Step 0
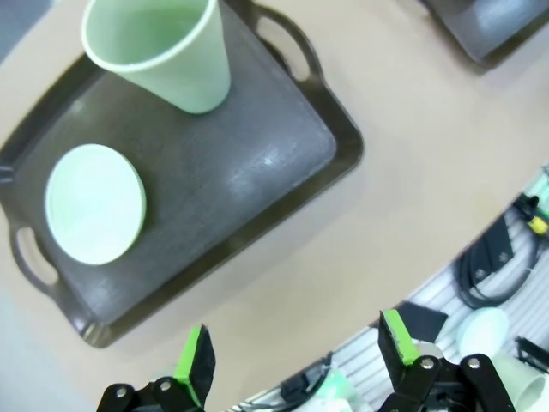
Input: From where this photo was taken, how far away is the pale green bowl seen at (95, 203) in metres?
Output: About 0.267m.
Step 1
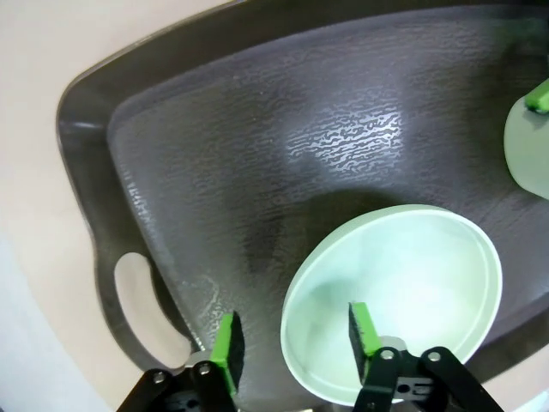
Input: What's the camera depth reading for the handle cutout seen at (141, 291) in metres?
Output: About 0.180m.
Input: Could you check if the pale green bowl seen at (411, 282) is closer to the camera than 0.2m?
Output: Yes.
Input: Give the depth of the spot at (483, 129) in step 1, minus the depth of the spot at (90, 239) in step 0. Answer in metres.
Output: -0.104m.
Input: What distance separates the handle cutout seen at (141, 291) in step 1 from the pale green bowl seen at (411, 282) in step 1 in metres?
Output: About 0.162m.
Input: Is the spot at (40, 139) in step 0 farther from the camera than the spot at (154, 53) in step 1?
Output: Yes.
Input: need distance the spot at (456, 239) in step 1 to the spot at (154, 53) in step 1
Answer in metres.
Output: About 0.182m.
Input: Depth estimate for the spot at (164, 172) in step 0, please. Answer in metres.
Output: About 0.303m.
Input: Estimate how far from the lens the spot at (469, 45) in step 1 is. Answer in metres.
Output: About 0.146m.
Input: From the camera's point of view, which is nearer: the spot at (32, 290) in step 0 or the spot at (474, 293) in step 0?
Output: The spot at (32, 290) in step 0.
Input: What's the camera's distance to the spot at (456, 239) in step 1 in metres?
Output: About 0.148m.
